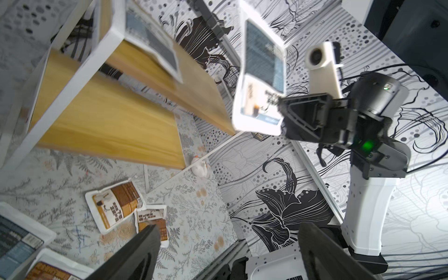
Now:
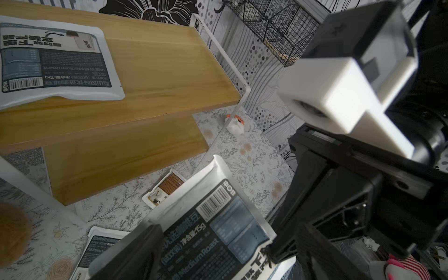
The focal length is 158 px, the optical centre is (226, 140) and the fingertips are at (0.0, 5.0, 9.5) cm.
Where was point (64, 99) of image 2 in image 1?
[154, 58]
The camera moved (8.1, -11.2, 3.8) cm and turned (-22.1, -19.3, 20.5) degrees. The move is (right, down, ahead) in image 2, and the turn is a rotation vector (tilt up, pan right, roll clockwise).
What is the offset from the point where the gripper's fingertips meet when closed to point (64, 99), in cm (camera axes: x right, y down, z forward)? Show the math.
In image 1: (154, 58)
Lens distortion: small
Corrected for the turn = (154, 58) rotated by (22.1, 19.3, -20.5) degrees = (162, 8)
Shift in x = 162 - 64 = 98 px
Pixels from centre = 162 - 226 = -64 px
Depth = (focal length × move right - pixels from centre × move ahead) / shift = (158 × 8.1 - (-64) × 3.8) / 98 = (1279.8 - (-243.2)) / 98 = 1523 / 98 = 15.5 cm
Right of the camera ≈ -16.0 cm
Down from the camera ≈ -3.8 cm
From the fingertips = (right, down, depth) - fingertips = (-16.0, -3.8, 15.5) - (0.0, 5.0, 9.5) = (-16.0, -8.8, 6.0) cm
Is that point where the fingertips would close? no
